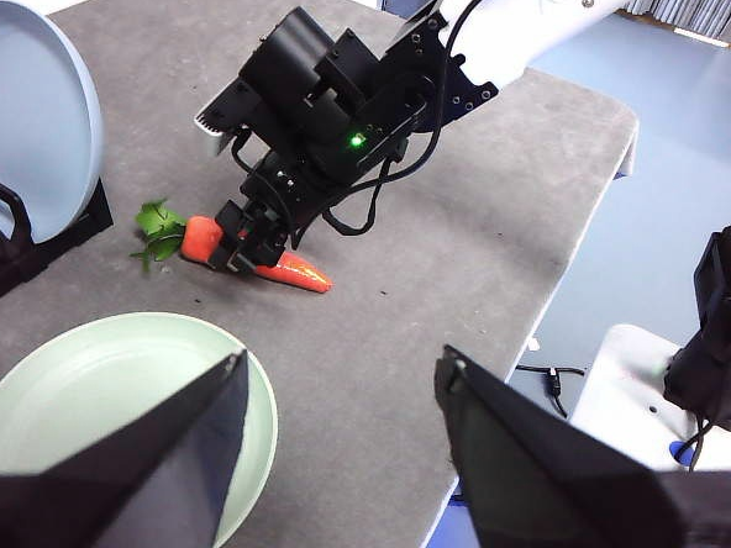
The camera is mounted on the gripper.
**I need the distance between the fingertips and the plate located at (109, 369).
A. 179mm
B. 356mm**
B.

